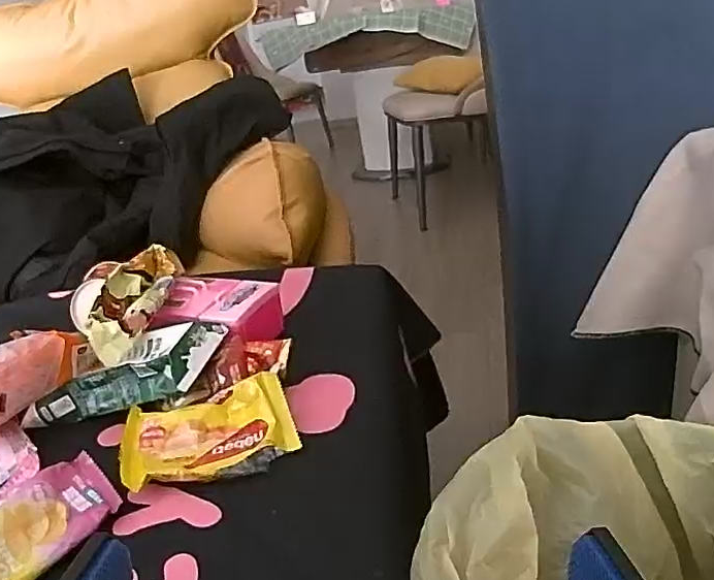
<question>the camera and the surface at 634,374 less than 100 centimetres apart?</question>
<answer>yep</answer>
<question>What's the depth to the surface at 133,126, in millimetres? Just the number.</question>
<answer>1062</answer>
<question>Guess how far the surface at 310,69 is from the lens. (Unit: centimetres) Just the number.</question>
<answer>277</answer>
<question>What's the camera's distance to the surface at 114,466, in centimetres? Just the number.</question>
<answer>41</answer>
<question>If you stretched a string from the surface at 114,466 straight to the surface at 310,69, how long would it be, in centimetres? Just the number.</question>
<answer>261</answer>
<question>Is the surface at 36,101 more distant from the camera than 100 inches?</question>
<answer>nope</answer>
